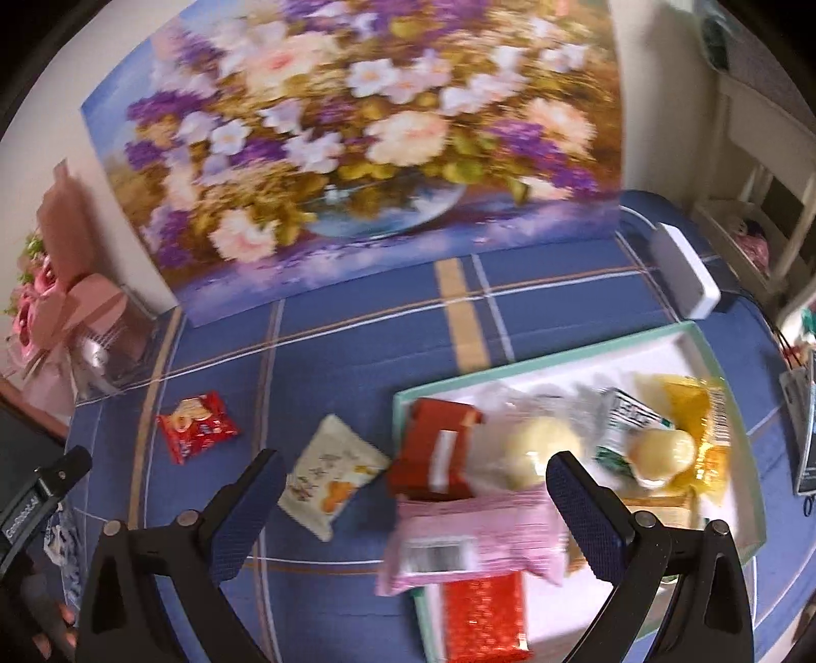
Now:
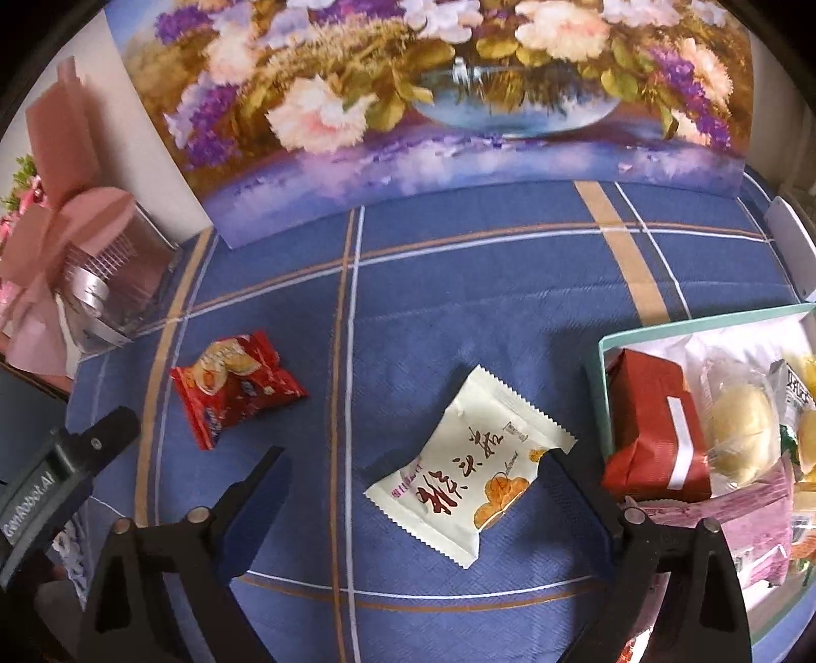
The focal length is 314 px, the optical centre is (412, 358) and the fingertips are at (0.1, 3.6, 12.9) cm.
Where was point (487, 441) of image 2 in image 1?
[331, 459]
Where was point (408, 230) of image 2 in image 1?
[308, 319]
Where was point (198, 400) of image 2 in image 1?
[174, 437]
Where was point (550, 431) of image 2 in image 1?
[373, 454]
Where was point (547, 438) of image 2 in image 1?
[371, 459]
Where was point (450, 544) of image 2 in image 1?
[313, 523]
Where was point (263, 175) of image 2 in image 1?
[213, 277]
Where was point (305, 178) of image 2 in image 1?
[241, 280]
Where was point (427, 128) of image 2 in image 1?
[317, 240]
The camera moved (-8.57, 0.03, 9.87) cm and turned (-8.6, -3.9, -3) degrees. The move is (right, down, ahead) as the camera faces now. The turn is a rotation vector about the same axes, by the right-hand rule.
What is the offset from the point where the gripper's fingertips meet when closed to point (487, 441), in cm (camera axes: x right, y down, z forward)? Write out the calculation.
Same point in image 1: (331, 459)
Lens distortion: too large to triangulate
Depth by eye ≈ 14.2 cm
Right of the camera ≈ 3.6 cm
Down from the camera ≈ 3.9 cm
From the fingertips = (right, down, depth) − fingertips = (3.6, 3.9, 14.2) − (0.1, 3.6, 12.9) = (3.5, 0.3, 1.3) cm
Between the fingers? maybe
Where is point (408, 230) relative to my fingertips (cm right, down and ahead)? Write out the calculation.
Same point in image 1: (308, 319)
Lens distortion: too large to triangulate
Depth by eye ≈ 22.9 cm
Right of the camera ≈ -0.3 cm
Down from the camera ≈ -9.9 cm
From the fingertips = (right, down, depth) − fingertips = (-0.3, -9.9, 22.9) − (0.1, 3.6, 12.9) = (-0.4, -13.5, 10.0) cm
Between the fingers? no
